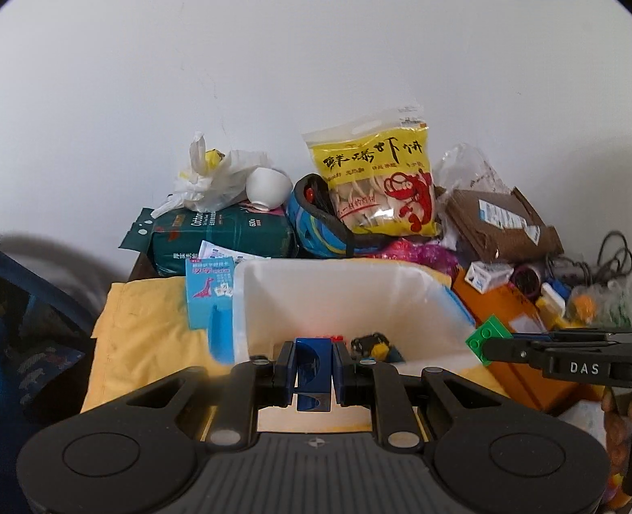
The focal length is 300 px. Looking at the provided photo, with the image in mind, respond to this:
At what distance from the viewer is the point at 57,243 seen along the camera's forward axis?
2.047ft

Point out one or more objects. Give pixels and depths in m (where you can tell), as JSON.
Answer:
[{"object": "white cup", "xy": [269, 189], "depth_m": 0.597}, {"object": "light blue box", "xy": [209, 293], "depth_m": 0.420}, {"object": "blue brick", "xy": [313, 374]}, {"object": "yellow cloth", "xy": [152, 317], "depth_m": 0.397}, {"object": "yellow snack bag", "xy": [379, 183], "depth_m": 0.610}, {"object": "dark green tissue pack", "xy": [233, 236], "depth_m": 0.541}]

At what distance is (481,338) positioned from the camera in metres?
0.22

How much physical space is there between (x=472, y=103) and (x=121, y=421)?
0.91 meters

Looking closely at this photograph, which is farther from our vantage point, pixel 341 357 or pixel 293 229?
pixel 293 229

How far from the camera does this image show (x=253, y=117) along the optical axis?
61.5 cm

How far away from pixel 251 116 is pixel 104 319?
0.50 m

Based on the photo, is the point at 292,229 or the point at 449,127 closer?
the point at 292,229

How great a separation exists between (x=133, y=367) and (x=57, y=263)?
0.63 m

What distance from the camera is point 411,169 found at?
602 millimetres

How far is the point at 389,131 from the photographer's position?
641 mm

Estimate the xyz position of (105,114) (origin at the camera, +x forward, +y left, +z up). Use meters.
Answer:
(0.512, 0.476, 0.339)

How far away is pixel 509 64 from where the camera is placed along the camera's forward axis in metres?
0.61

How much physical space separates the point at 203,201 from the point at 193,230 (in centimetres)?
7.9

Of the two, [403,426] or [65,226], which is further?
[65,226]

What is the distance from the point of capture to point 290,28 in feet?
1.69

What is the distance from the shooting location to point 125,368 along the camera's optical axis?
319 millimetres

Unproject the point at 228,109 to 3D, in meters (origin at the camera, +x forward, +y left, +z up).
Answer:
(0.592, 0.191, 0.327)
